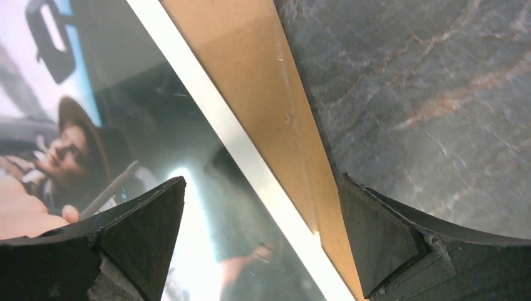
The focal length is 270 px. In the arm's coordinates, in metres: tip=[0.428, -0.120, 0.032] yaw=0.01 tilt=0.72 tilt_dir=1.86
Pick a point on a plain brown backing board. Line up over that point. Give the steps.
Plain brown backing board: pixel (231, 28)
Spot straight below the gripper: (267, 173)
Error right in the image ≈ -0.020 m
Error up in the image ≈ 0.083 m
Image right, in the arm's axes = (cos(yaw), sin(yaw)) = (cos(0.01), sin(0.01)) = (1.000, 0.010)
Image up, in the arm's axes = (-sin(yaw), cos(yaw)) = (-0.010, 1.000)
Move = error right · image right + error up · image up = -0.020 · (1.000, 0.010) + 0.083 · (-0.010, 1.000) = (-0.021, 0.083) m
Goal = tip + move = (0.428, -0.120) + (-0.021, 0.083) = (0.407, -0.037) m
Distance to move = √((-0.021)² + 0.083²) = 0.086 m
Lined up before moving (within 0.02 m)? 0.086 ≥ 0.02, so no
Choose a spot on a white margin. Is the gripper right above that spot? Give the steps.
White margin: pixel (168, 31)
Spot straight below the gripper: (267, 173)
Error right in the image ≈ -0.059 m
Error up in the image ≈ 0.084 m
Image right, in the arm's axes = (cos(yaw), sin(yaw)) = (cos(0.01), sin(0.01)) = (1.000, 0.010)
Image up, in the arm's axes = (-sin(yaw), cos(yaw)) = (-0.010, 1.000)
Move = error right · image right + error up · image up = -0.059 · (1.000, 0.010) + 0.084 · (-0.010, 1.000) = (-0.060, 0.083) m
Goal = tip + move = (0.428, -0.120) + (-0.060, 0.083) = (0.368, -0.037) m
Distance to move = √((-0.060)² + 0.083²) = 0.102 m
Lined up (within 0.02 m)? 0.102 ≥ 0.02, so no
